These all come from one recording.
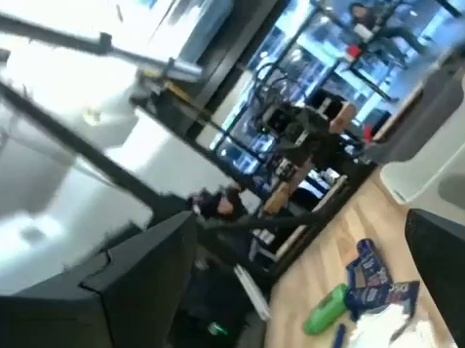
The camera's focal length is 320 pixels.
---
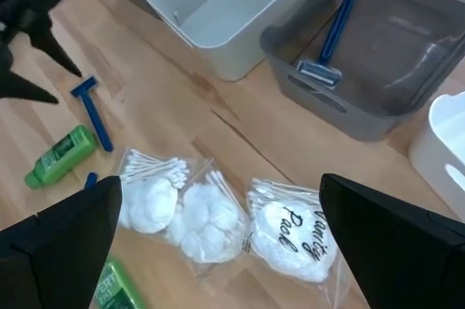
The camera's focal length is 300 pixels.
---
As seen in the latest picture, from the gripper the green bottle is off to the left.
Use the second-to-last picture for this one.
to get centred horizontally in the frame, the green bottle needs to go left.
